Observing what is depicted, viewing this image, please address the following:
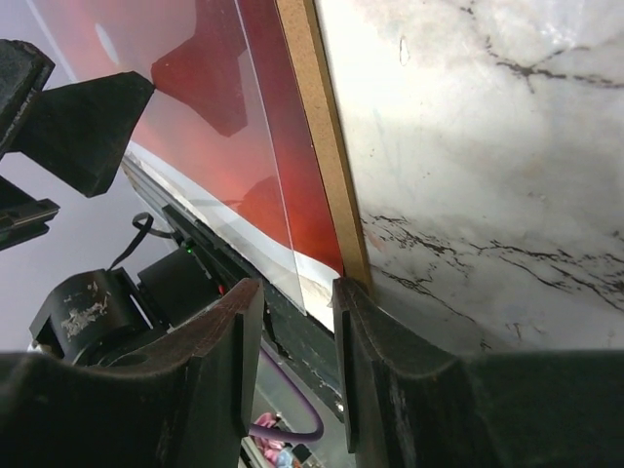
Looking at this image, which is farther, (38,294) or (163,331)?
(38,294)

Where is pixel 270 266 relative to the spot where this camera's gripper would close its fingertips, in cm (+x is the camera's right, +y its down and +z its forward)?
(-2.0, -0.1, 7.9)

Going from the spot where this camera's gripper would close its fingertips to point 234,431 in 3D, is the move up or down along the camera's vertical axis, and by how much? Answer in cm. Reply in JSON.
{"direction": "down", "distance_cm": 2.7}

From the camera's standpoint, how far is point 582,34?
0.05 meters

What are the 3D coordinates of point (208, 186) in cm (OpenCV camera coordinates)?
(-6.5, -3.0, 23.5)

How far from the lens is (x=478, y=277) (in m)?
0.09

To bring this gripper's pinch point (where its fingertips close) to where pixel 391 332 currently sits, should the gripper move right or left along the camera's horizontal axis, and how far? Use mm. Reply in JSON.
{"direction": "right", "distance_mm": 24}

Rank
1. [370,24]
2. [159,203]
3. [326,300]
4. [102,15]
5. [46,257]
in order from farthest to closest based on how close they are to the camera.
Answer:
1. [46,257]
2. [159,203]
3. [102,15]
4. [326,300]
5. [370,24]

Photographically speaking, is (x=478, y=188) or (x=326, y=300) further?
(x=326, y=300)

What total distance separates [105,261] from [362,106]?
0.62 metres

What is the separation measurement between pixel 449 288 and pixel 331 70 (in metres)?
0.07

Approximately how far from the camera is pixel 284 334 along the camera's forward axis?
306 mm

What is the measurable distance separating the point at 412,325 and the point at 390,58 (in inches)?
3.50

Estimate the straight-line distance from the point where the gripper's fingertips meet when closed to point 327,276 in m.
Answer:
0.02

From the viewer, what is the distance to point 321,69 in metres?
0.09

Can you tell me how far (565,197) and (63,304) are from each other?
0.34 metres

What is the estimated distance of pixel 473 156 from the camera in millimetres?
75

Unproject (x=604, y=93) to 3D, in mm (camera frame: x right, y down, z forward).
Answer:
(40, -20, 52)

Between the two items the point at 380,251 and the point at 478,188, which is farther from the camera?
the point at 380,251

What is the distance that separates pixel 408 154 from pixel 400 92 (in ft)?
0.05

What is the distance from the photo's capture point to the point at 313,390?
334 millimetres

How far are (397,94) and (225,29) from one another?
6.5 centimetres

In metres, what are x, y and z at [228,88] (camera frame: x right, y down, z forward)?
(-0.031, -0.054, 0.138)

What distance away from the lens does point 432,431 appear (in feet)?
0.14

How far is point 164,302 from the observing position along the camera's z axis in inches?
13.10

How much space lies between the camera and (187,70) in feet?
0.52

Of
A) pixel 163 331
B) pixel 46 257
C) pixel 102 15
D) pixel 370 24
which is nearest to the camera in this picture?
pixel 370 24
